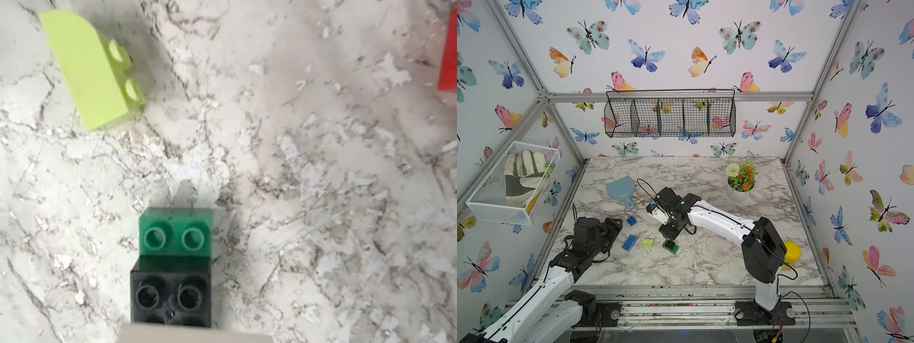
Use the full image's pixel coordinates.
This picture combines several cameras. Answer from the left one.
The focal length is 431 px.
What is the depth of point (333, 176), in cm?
19.5
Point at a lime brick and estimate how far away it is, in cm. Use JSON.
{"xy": [94, 75], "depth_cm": 16.9}
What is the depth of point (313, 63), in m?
0.192
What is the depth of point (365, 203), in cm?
19.4
